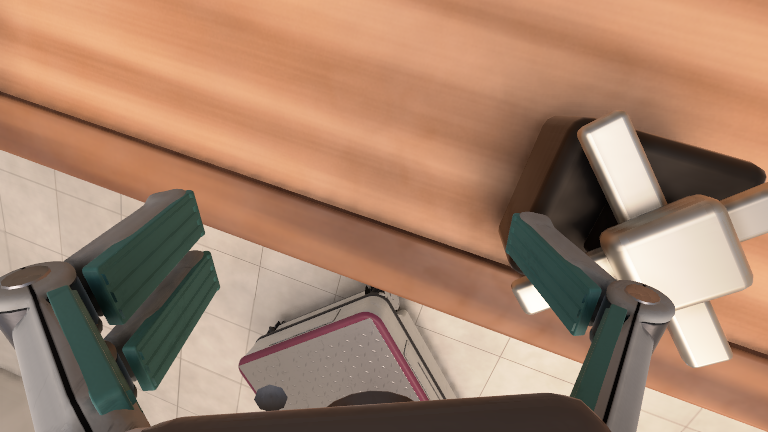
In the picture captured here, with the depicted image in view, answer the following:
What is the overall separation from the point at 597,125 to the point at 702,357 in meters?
0.103

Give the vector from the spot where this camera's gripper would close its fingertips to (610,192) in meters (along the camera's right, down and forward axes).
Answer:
(0.091, -0.017, -0.013)

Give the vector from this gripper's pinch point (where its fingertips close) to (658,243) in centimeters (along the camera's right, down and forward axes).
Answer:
(10.0, 0.1, -2.3)

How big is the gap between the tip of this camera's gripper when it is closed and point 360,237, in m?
0.103

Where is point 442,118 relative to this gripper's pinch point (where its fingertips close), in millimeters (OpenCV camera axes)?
(45, -70, 74)

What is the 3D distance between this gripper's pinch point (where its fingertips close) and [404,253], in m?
0.103

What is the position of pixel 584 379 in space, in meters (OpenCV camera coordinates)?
(0.040, 0.033, 0.065)

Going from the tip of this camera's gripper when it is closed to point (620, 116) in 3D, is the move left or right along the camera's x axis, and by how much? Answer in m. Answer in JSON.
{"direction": "right", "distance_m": 0.089}

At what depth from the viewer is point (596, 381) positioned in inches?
2.56

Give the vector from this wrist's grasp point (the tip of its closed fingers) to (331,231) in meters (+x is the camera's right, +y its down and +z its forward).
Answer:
(-0.030, 0.003, 0.106)

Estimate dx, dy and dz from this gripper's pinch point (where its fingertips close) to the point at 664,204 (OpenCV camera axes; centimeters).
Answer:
(10.8, -1.2, -1.6)

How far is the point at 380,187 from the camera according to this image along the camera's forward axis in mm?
229

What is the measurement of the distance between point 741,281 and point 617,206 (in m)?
0.042

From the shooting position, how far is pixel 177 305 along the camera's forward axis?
0.106 meters

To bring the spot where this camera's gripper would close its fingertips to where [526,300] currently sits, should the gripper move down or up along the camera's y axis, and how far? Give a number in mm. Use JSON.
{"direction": "down", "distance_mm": 27}

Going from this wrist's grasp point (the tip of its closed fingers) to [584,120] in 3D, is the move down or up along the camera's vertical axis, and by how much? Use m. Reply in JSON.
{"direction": "up", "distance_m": 0.049}

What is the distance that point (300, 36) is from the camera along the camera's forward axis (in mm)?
210

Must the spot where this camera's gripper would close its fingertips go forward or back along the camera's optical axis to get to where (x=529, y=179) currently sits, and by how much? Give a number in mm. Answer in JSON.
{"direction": "forward", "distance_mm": 44}

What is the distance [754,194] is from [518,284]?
0.082 metres

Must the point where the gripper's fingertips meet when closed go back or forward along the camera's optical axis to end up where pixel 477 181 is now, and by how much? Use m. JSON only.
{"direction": "forward", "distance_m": 0.081}
